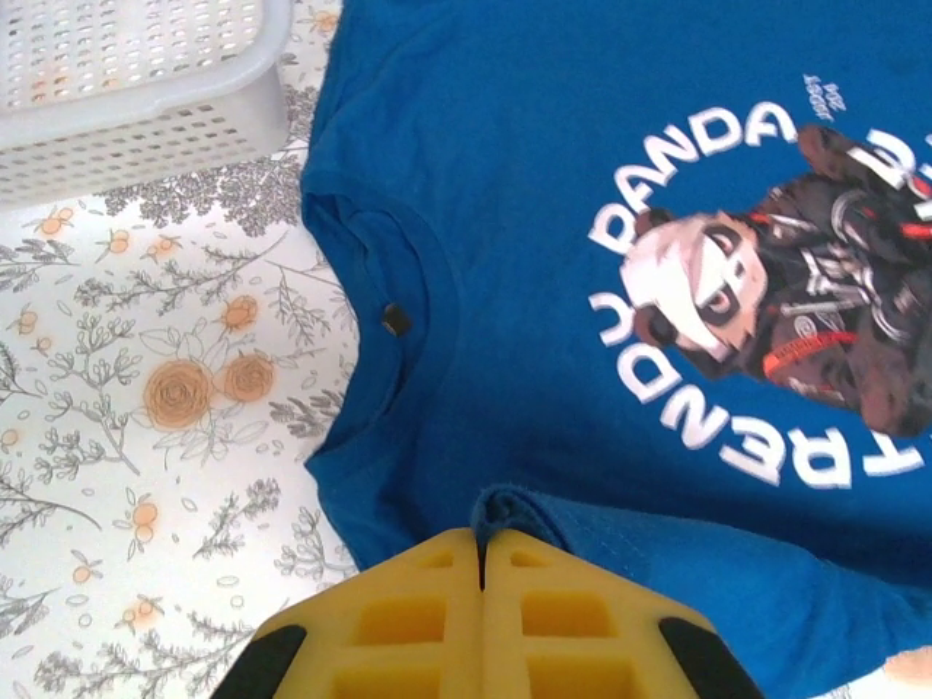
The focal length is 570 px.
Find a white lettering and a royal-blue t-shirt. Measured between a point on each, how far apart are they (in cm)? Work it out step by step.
White lettering: pixel (701, 428), depth ~ 29.0 cm
Royal-blue t-shirt: pixel (622, 233), depth ~ 31.9 cm
Gap across the image ~ 11.1 cm
Depth gap = 31.9 - 29.0 = 2.9 cm
Distance = sqrt(gap across the image**2 + depth gap**2) = sqrt(11.1**2 + 2.9**2) = 11.5 cm
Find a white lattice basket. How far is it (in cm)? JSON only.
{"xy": [124, 91], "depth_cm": 24.1}
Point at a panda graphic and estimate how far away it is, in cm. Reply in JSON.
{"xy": [801, 291], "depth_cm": 30.5}
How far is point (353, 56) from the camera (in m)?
0.352
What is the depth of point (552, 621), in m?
0.071
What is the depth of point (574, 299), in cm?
31.1
